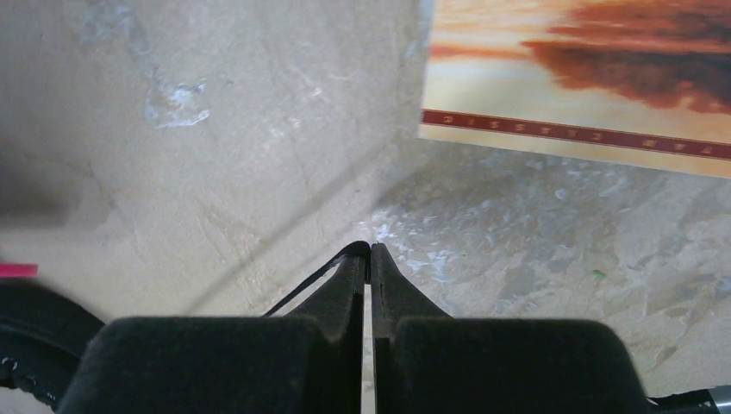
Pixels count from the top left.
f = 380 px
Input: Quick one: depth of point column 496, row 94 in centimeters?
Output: It's about 10 centimeters away.
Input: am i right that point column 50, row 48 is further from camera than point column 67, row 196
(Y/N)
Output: N
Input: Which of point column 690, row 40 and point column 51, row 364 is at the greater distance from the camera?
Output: Point column 51, row 364, I'd say.
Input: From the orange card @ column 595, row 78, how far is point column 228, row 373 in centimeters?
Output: Around 11 centimeters, point to point.
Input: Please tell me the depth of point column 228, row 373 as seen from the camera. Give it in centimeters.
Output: It's about 3 centimeters away.
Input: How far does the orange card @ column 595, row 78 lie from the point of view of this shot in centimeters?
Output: Maybe 10 centimeters.
